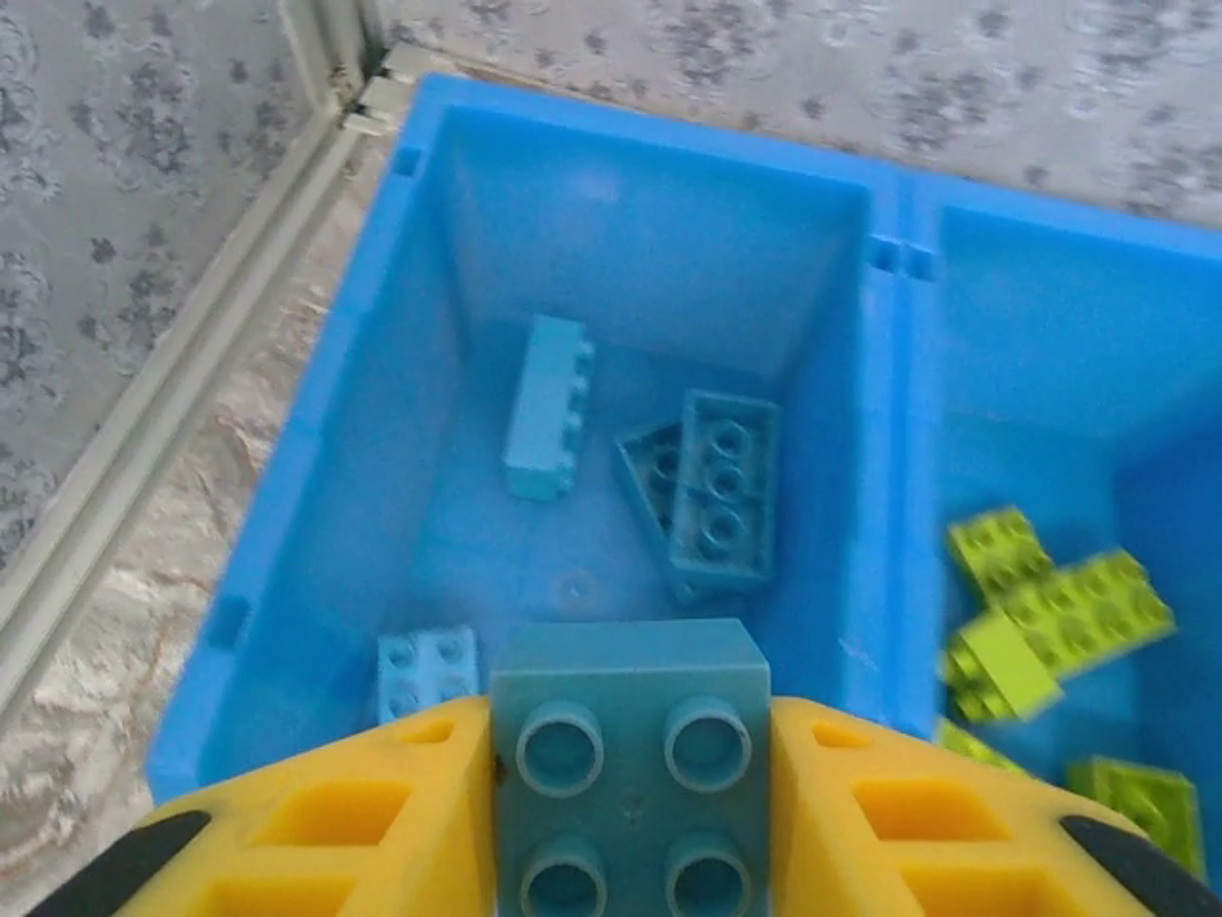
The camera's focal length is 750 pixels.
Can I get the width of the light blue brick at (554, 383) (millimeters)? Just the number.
25

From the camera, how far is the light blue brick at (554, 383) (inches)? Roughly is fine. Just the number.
11

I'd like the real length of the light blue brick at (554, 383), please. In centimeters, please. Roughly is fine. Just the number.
7

